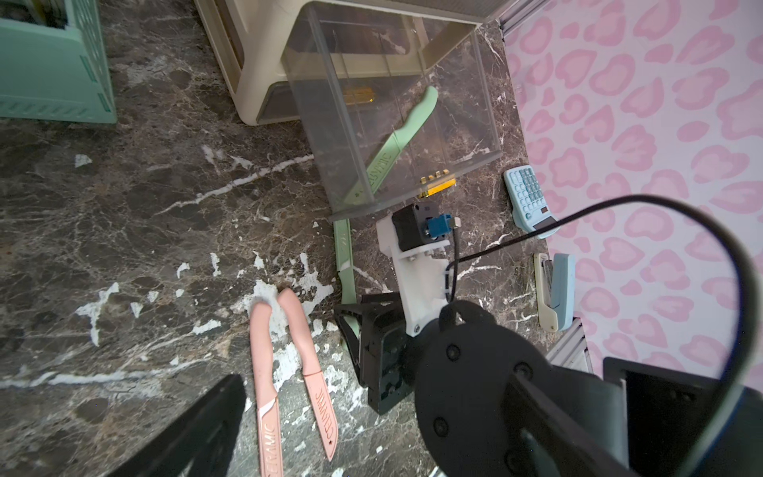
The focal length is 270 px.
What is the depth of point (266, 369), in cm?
24.8
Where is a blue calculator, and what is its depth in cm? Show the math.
Position in the image: (533, 216)
Edge pixels: (511, 169), (539, 228)
Apparent size = √((539 - 511)² + (228 - 169)²) = 65 px
True size ≈ 12.7 cm
Depth = focal length · true size / apparent size = 270 · 12.7 / 65 = 52.8 cm
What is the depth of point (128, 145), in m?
0.218
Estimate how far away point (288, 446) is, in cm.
25.7
